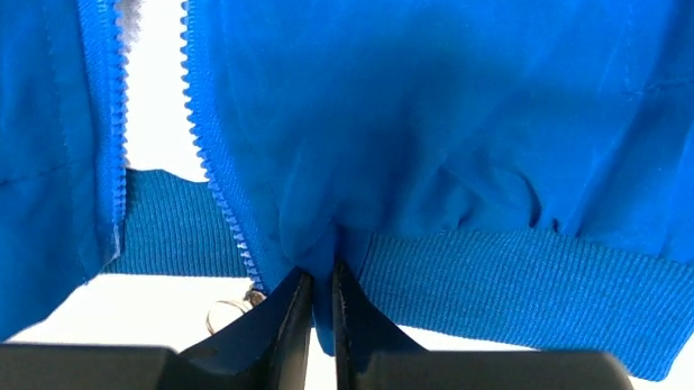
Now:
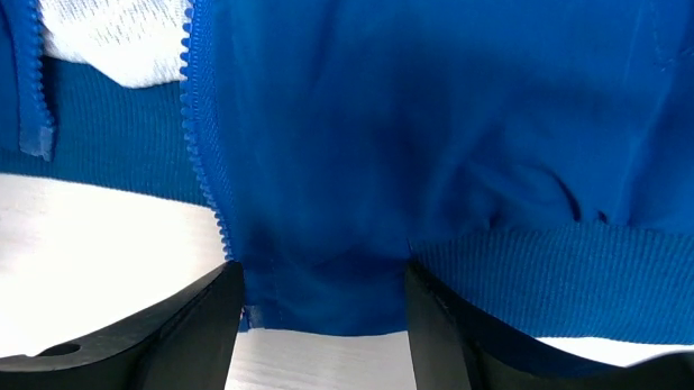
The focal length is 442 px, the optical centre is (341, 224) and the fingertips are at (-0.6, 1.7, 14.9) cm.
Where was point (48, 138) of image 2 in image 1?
[118, 234]
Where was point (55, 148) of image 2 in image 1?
[124, 243]
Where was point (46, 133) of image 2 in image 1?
[116, 230]
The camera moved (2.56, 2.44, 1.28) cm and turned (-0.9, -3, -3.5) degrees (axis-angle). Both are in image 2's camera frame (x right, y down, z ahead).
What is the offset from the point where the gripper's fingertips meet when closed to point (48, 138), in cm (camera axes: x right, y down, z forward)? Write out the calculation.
Same point in image 1: (118, 234)
Lens distortion: small
Without the rotation = (118, 234) rotated by (0.9, 3, 3.5) degrees = (146, 214)
Disparity in x = 146 - 48 = 98 px
Pixels from centre = 146 - 341 = -195 px
Depth = (focal length * move right - pixels from centre * move ahead) / disparity = (442 * 2.56 - (-195) * 1.28) / 98 = (1131.52 - (-249.6)) / 98 = 1381.12 / 98 = 14.1 cm
Right of the camera ≈ -9.5 cm
Down from the camera ≈ -2.8 cm
Offset = (right, down, depth) - fingertips = (-9.5, -2.8, 14.1) - (-0.6, 1.7, 14.9) = (-8.9, -4.5, -0.8) cm
Between the fingers? no
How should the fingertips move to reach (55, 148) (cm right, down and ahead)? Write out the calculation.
Same point in image 1: (124, 243)
Lens distortion: small
Without the rotation = (124, 243) rotated by (0.9, 3, 3.5) degrees = (152, 223)
Disparity in x = 152 - 55 = 97 px
Pixels from centre = 152 - 341 = -189 px
Depth = (focal length * move right - pixels from centre * move ahead) / disparity = (442 * 2.56 - (-189) * 1.28) / 97 = (1131.52 - (-241.92)) / 97 = 1373.44 / 97 = 14.2 cm
Right of the camera ≈ -9.4 cm
Down from the camera ≈ -2.5 cm
Offset = (right, down, depth) - fingertips = (-9.4, -2.5, 14.2) - (-0.6, 1.7, 14.9) = (-8.8, -4.2, -0.7) cm
Between the fingers? no
